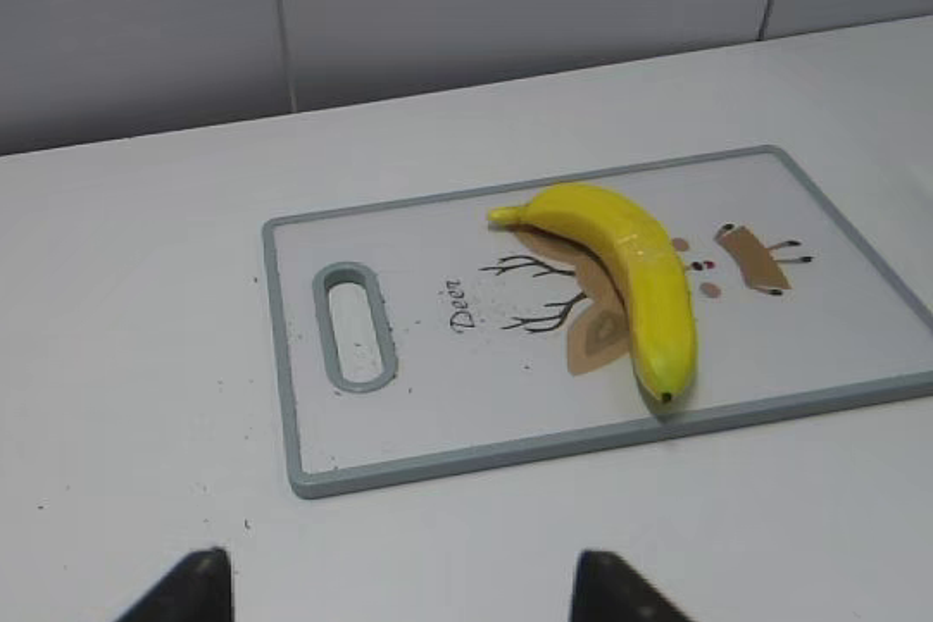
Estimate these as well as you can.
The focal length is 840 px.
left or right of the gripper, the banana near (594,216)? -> For the banana near (594,216), it's right.
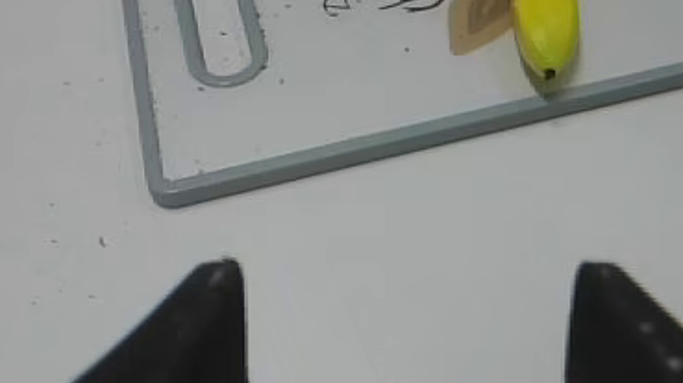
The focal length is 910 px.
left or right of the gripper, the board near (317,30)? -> For the board near (317,30), it's left.
